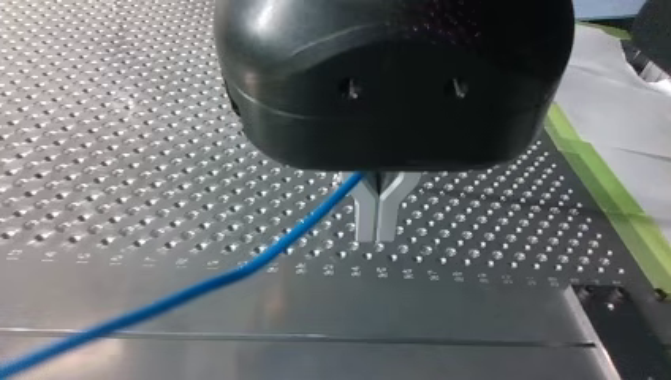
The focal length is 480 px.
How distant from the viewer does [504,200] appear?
1.455 feet

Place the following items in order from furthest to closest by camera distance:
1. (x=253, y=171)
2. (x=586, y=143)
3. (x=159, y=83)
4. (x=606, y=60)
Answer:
1. (x=606, y=60)
2. (x=586, y=143)
3. (x=159, y=83)
4. (x=253, y=171)

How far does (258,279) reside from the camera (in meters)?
0.32

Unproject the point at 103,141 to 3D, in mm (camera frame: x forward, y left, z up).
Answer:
(394, 193, 52)

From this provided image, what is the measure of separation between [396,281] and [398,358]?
6.2 cm

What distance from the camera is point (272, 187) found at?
0.40 metres

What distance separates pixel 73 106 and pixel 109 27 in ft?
0.53

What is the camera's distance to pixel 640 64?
866mm

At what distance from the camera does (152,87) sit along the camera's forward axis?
1.525 feet

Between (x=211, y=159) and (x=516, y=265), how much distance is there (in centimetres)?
26.5

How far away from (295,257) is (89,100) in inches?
9.72

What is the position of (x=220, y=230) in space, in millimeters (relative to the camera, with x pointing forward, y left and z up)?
(349, 87, -18)

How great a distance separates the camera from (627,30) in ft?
3.11

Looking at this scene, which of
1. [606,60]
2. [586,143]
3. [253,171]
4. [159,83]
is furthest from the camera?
[606,60]

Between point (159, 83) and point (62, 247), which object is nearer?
point (62, 247)

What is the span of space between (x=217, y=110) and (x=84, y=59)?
147 mm

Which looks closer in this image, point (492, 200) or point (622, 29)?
point (492, 200)

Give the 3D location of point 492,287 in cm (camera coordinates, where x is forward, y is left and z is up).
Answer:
(36.1, -11.4, -6.2)

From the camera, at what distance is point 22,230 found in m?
0.32

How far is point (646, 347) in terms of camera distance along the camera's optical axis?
341 mm

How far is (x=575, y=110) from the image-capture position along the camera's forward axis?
24.45 inches

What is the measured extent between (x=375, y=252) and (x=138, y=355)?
174 millimetres

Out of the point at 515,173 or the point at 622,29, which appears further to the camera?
the point at 622,29
